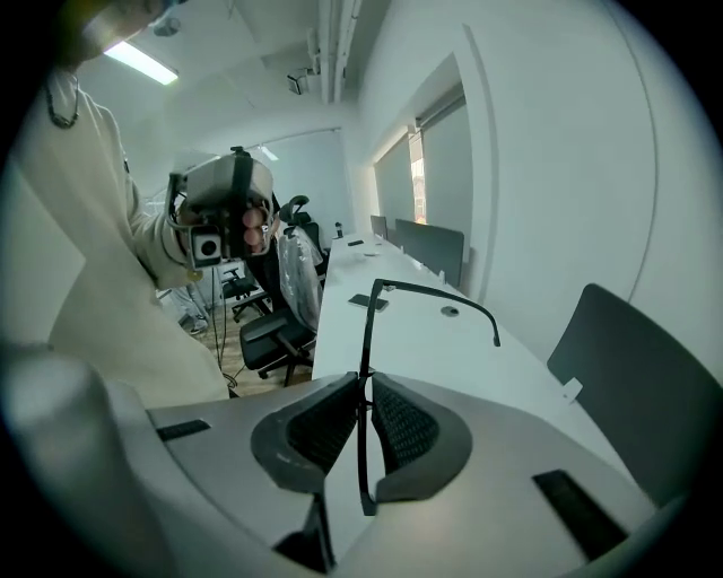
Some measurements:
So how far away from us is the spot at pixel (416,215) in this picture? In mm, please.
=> 1345
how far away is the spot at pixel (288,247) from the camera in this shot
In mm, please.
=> 984
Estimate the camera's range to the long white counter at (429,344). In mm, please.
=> 462
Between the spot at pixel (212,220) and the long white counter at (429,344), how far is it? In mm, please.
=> 534
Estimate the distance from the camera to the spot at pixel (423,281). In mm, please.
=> 804
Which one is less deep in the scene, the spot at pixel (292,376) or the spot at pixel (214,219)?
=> spot at pixel (214,219)
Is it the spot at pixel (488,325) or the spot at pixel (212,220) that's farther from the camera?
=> spot at pixel (488,325)
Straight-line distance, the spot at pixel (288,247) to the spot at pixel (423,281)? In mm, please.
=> 812
